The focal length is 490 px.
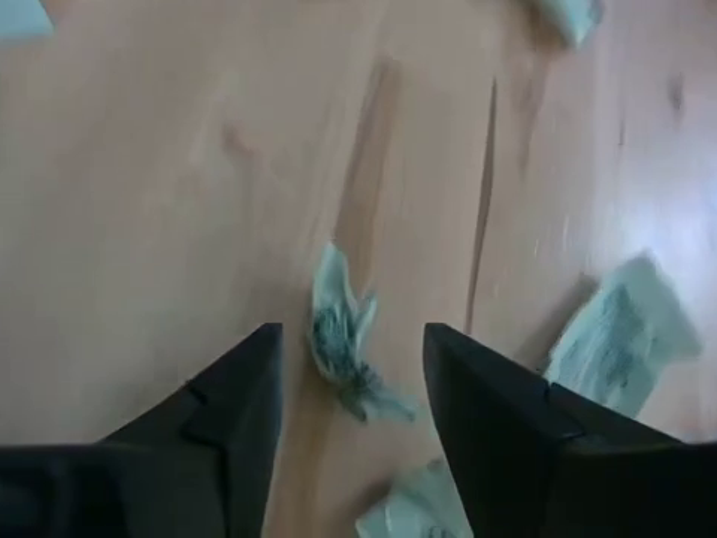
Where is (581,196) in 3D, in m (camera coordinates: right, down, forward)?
(0.076, -0.025, 0.172)

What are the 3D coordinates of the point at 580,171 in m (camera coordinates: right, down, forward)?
(0.077, -0.034, 0.175)

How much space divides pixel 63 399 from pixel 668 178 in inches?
8.30

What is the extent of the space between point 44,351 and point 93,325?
0.037 ft

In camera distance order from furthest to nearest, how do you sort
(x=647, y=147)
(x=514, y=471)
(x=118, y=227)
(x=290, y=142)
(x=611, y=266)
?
(x=647, y=147) > (x=611, y=266) > (x=290, y=142) > (x=118, y=227) > (x=514, y=471)

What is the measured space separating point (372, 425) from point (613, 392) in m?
0.074

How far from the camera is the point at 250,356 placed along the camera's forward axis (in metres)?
0.085

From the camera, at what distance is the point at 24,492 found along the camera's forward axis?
0.111ft

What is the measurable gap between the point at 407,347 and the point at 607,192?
0.326 feet

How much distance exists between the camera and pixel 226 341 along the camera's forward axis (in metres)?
0.115

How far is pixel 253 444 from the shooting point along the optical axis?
0.075 metres

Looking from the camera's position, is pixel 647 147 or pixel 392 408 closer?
pixel 392 408

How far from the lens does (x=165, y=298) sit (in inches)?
4.41

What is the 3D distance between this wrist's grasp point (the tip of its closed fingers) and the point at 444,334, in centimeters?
1.9

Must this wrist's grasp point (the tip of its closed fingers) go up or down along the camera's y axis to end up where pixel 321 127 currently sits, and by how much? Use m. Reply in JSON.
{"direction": "up", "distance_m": 0.059}

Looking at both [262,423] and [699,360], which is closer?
[262,423]

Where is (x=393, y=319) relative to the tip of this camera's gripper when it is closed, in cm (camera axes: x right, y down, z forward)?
(0.8, -0.4, 2.3)

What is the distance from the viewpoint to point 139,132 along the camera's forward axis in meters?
0.121

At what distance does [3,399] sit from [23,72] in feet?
0.261

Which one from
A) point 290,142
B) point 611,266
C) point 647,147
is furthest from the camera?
point 647,147

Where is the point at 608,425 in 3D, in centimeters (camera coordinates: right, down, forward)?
(3.2, 2.0, 6.6)

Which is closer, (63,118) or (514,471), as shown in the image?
(514,471)

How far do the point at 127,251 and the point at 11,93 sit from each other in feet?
0.162

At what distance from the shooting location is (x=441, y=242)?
146mm

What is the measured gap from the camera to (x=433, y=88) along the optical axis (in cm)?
16.2

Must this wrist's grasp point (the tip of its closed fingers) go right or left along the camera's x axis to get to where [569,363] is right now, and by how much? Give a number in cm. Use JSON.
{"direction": "right", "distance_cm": 5.9}

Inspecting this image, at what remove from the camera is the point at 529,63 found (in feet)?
0.599
